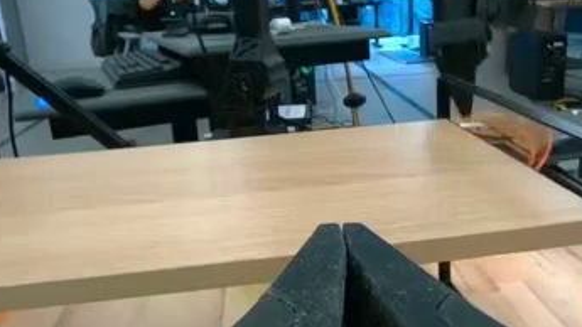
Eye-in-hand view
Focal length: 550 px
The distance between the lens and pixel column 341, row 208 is 28.5cm.
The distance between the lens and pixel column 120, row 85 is 113.5cm.
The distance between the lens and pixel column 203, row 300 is 47.5cm.
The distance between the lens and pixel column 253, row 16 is 70.5cm.
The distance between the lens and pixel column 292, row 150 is 39.9cm.
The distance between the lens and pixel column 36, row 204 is 31.4cm.
